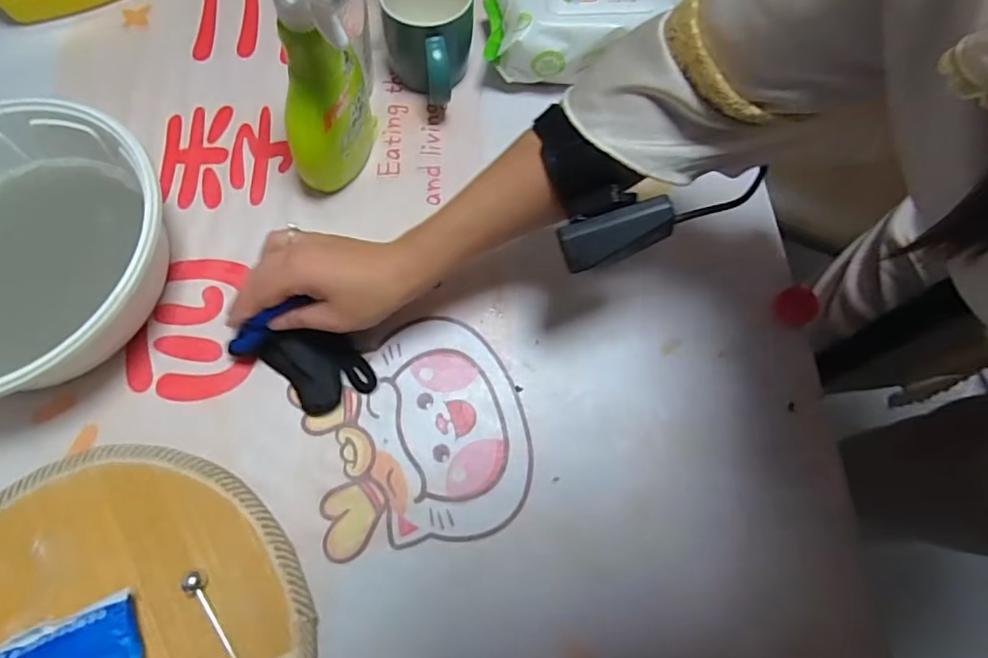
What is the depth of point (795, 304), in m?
0.444
